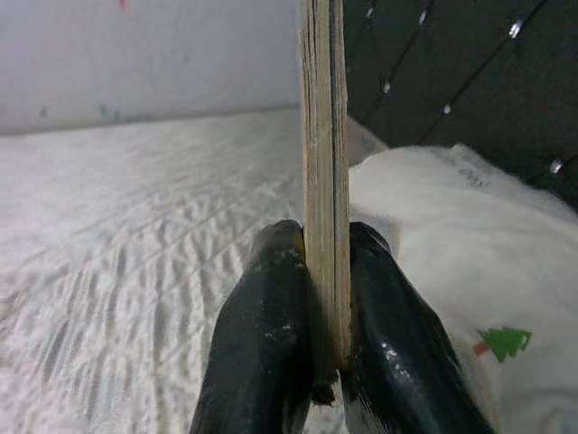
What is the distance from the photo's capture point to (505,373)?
0.346 meters

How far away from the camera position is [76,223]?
0.771 metres

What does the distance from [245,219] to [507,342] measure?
0.528 m

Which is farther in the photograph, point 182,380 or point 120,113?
point 120,113

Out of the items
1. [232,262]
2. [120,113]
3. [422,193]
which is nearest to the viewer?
[422,193]

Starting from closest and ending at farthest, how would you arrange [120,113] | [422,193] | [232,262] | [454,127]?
[422,193] → [232,262] → [454,127] → [120,113]

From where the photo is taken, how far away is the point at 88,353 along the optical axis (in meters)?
0.505

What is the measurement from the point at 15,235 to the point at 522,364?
2.882ft

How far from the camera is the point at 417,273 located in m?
0.468

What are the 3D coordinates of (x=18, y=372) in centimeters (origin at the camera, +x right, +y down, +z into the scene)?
(-36.1, 20.6, 48.4)

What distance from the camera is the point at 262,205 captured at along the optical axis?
2.675 ft

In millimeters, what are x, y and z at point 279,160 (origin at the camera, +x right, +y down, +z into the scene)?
(-33, -153, 1001)

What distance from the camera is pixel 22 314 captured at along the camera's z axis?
568 millimetres

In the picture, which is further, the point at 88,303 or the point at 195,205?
the point at 195,205

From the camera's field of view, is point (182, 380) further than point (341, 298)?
Yes

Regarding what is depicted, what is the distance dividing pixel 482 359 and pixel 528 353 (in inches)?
1.61

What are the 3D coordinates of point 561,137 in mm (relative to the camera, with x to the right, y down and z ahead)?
(420, -123, 568)

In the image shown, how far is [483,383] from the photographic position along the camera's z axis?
0.354 m

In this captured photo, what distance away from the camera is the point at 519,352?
0.354 m

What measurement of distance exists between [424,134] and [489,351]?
633 millimetres

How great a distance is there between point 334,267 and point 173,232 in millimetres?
710

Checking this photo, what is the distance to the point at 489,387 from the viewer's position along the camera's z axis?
13.73 inches

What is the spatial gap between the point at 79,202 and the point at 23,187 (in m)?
0.197
